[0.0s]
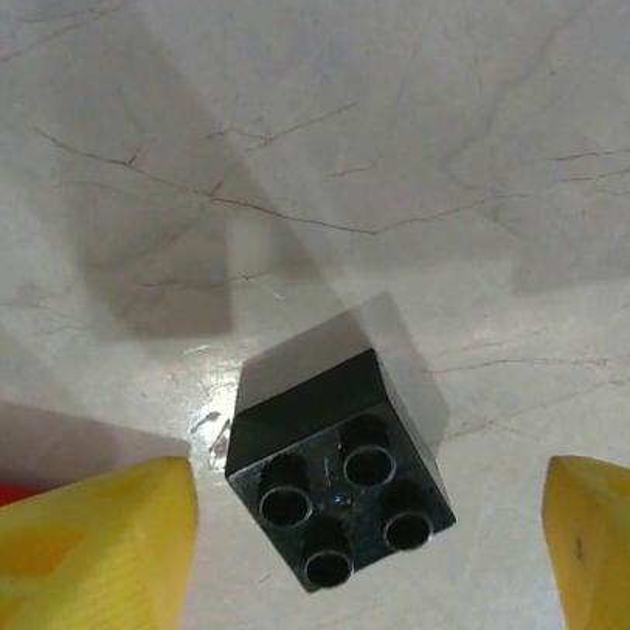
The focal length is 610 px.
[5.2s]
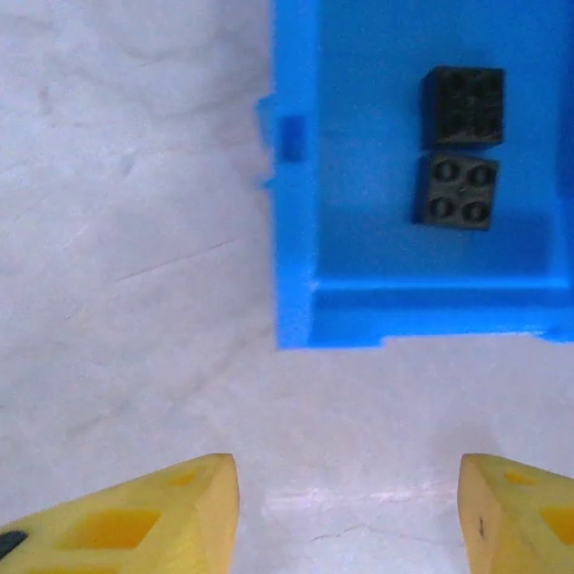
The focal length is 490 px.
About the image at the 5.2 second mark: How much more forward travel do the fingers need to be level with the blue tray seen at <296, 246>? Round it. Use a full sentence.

Looking down the gripper's axis, the fingertips are behind the blue tray seen at <296, 246> by 2 in.

